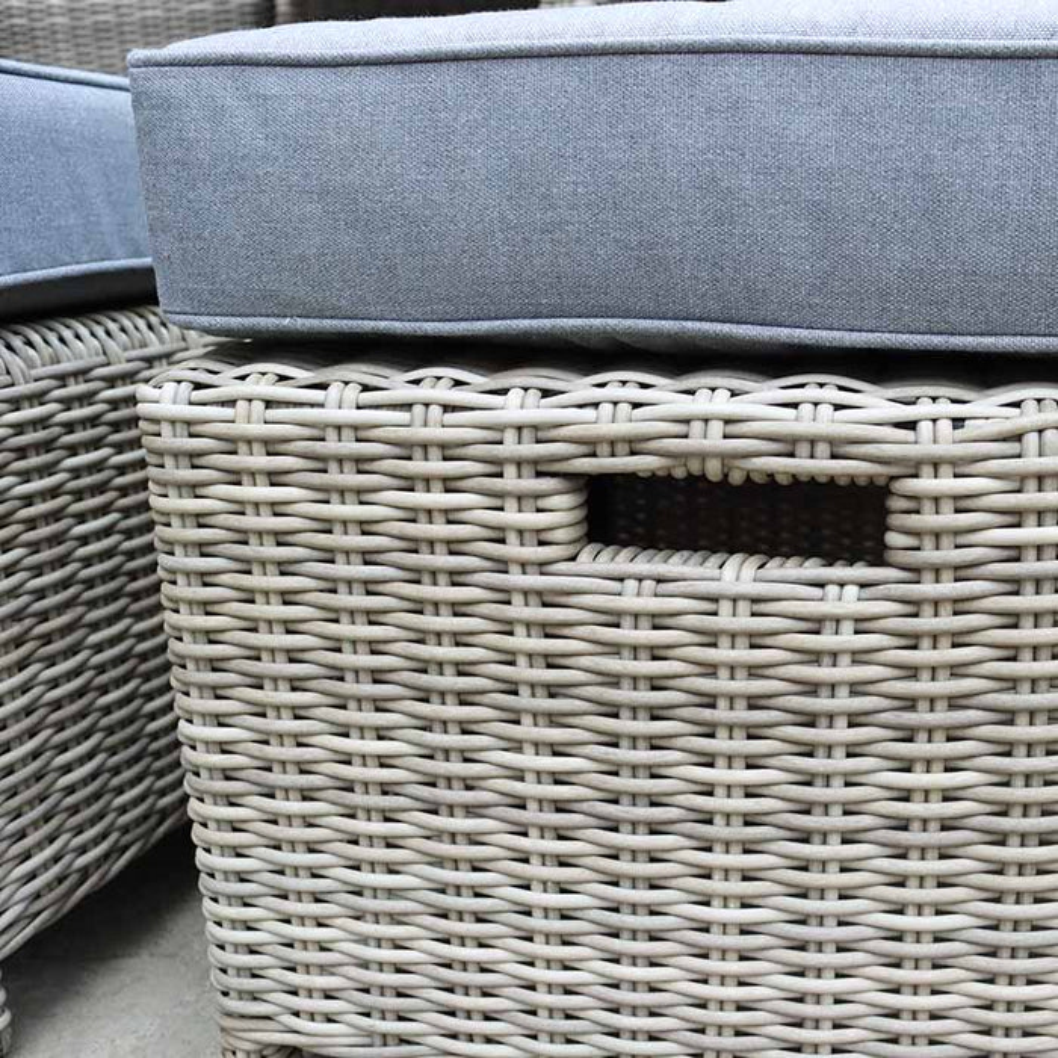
Please give distance of the spot at column 871, row 92 from the rattan handle cutout located at column 739, row 517. Answer: Around 29.7 cm.
What's the camera's distance to the rattan handle cutout located at column 739, row 517? Answer: Around 77.9 cm.
How far into the scene is the spot at column 26, row 540, counting from the camera? Answer: Around 62.6 cm.
The spot at column 89, row 788 is it farther from camera than the spot at column 871, row 92? Answer: Yep.
How far away from the viewer does the spot at column 360, row 559 sit? Answer: Around 56.1 cm.
